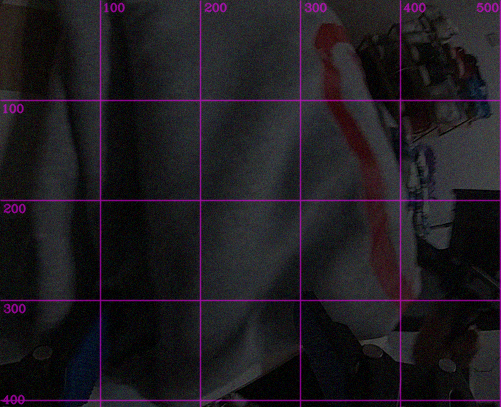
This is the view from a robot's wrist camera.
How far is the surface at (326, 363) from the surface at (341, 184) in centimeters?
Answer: 7.9 centimetres
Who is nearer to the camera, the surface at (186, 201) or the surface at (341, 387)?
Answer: the surface at (341, 387)
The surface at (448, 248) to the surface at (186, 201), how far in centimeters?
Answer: 28.4 centimetres
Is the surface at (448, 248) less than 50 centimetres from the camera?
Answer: yes
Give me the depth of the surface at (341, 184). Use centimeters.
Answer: 12.9 centimetres
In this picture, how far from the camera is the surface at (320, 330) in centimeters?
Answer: 9.3 centimetres
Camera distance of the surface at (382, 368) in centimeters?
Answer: 6.7 centimetres
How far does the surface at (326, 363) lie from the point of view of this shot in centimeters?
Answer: 8.4 centimetres
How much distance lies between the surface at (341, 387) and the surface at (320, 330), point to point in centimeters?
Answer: 2.5 centimetres
